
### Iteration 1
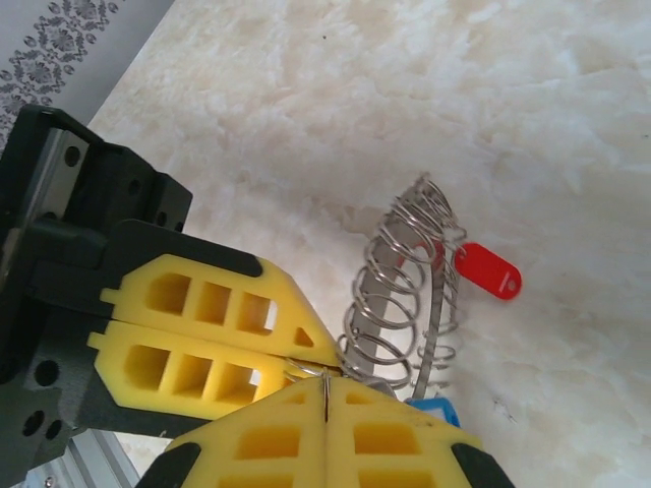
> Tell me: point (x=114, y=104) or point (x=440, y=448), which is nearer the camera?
Point (x=440, y=448).

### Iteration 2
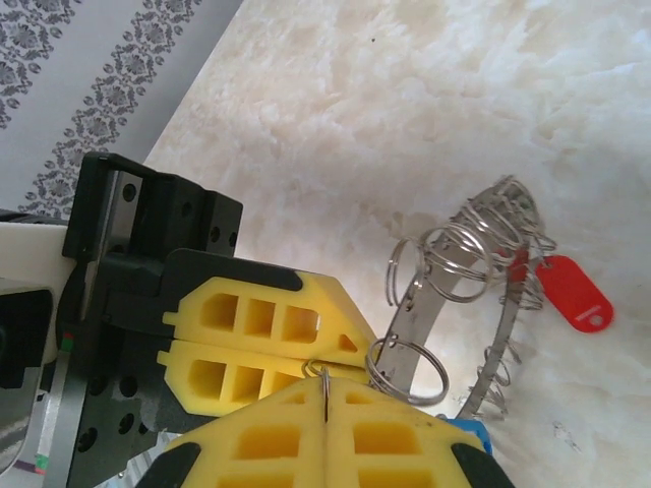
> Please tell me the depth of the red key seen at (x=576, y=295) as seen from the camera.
Roughly 22.3 cm.
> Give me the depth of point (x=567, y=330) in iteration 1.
Roughly 22.7 cm.
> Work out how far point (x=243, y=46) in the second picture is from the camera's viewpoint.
Roughly 59.0 cm.
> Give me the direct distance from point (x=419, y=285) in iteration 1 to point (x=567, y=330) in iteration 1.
Roughly 9.1 cm.
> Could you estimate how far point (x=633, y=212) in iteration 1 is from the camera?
Roughly 23.3 cm.
